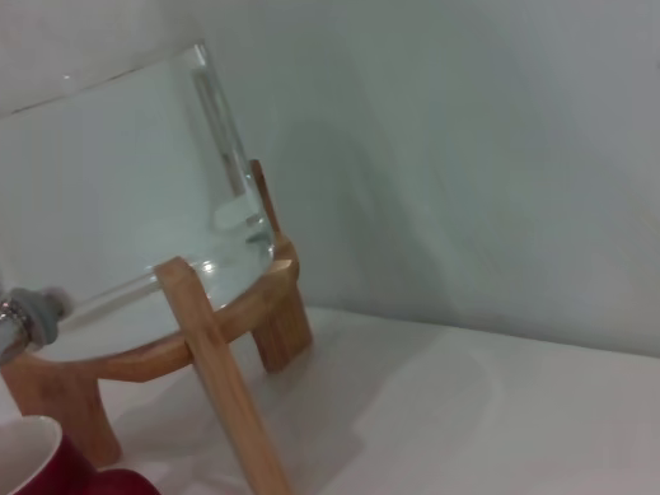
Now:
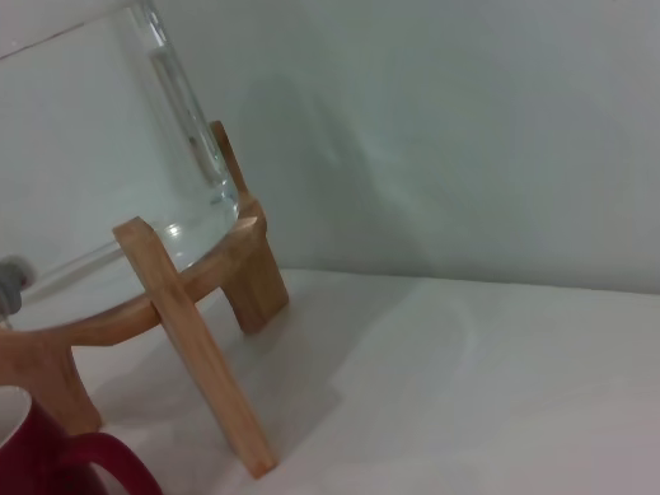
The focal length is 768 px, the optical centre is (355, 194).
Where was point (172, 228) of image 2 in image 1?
[207, 265]
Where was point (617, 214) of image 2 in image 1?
[651, 278]
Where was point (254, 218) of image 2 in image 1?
[289, 261]
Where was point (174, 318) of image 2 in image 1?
[208, 360]
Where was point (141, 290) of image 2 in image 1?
[176, 328]
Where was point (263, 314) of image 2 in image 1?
[287, 353]
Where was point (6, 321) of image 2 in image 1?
[41, 350]
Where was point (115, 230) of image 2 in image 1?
[155, 270]
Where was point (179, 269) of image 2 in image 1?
[215, 309]
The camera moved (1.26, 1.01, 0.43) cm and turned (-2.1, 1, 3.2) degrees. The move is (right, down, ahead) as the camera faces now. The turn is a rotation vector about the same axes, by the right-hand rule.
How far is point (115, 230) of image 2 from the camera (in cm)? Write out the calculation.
Same point in image 1: (155, 270)
Lens distortion: small
Without the rotation = (155, 270) rotated by (2.1, -1, -3.2) degrees = (145, 253)
Parallax in x = 145 − 115 = 30 px
Pixels from centre = 145 − 355 = -210 px
Depth = (focal length × move right − pixels from centre × move ahead) / parallax = (768 × 1.26 − (-210) × 0.43) / 30 = (967.68 − (-90.3)) / 30 = 1057.98 / 30 = 35.3 cm
